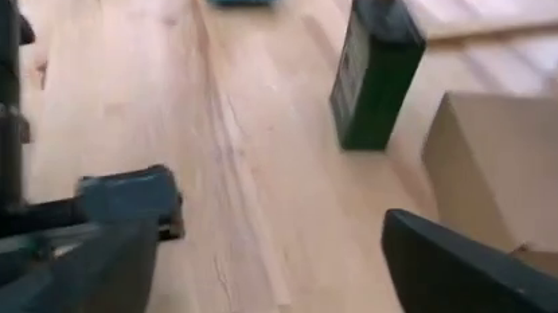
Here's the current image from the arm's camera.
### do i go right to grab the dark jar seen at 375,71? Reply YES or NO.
YES

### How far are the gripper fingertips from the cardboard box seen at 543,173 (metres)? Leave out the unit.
0.161

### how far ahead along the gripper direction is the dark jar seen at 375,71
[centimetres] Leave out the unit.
14.4

